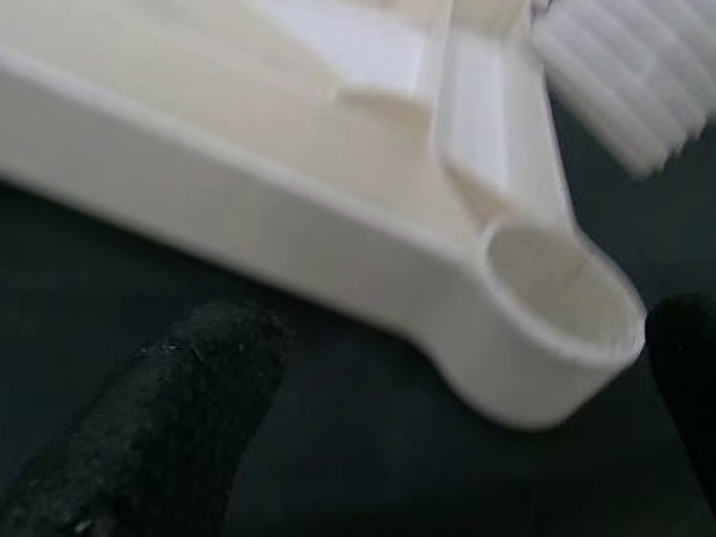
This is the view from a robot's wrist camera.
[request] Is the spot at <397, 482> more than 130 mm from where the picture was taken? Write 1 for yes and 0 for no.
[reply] 1
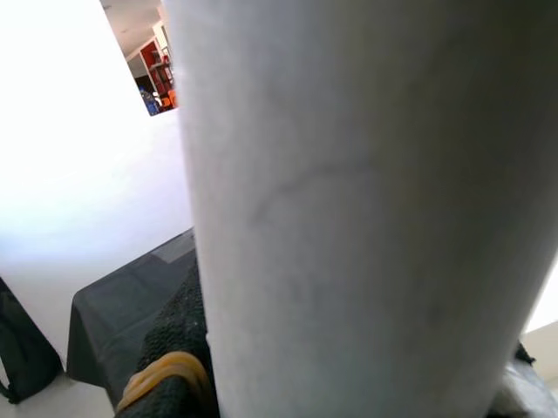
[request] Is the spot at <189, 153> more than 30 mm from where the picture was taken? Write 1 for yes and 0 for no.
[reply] 1
